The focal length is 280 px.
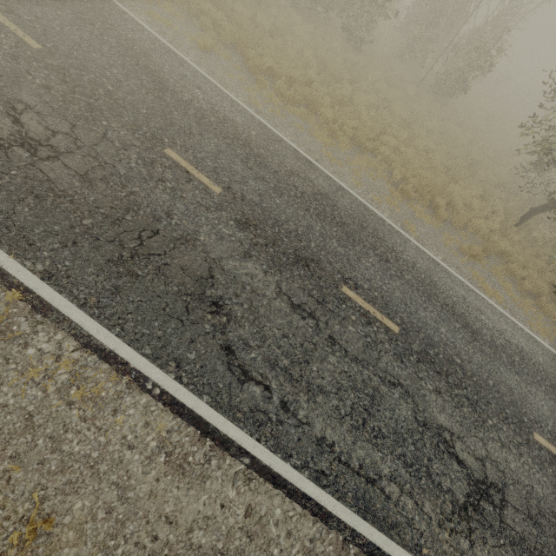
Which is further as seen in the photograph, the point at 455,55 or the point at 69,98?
the point at 455,55

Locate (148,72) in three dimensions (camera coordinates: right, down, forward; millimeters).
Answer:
(-3354, -5341, 7227)

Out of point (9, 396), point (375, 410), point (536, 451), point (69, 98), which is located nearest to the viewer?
point (9, 396)

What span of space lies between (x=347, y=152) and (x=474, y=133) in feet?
40.3

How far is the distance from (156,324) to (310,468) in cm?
330

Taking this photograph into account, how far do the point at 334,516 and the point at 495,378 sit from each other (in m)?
5.47

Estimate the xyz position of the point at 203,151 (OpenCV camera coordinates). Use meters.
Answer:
(-1.76, -3.00, 6.60)

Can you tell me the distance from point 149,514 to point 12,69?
27.0 ft

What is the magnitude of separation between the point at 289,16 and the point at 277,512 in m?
18.5

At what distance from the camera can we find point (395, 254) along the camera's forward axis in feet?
25.7

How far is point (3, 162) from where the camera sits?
4617 millimetres

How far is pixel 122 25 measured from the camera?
781 cm

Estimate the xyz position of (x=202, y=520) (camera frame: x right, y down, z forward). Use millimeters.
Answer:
(-991, 3202, 3666)

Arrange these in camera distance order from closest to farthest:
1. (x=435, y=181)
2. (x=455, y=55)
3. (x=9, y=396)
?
1. (x=9, y=396)
2. (x=435, y=181)
3. (x=455, y=55)

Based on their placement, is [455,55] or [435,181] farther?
[455,55]

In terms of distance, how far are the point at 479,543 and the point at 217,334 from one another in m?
5.82

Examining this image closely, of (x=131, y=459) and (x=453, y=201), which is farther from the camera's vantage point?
(x=453, y=201)

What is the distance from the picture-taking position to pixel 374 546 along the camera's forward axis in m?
4.22

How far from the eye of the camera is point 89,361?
3.96 meters

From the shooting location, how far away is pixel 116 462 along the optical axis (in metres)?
3.60

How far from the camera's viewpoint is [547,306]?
10.1 meters

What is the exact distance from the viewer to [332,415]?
4.83m

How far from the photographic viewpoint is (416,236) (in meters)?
9.16
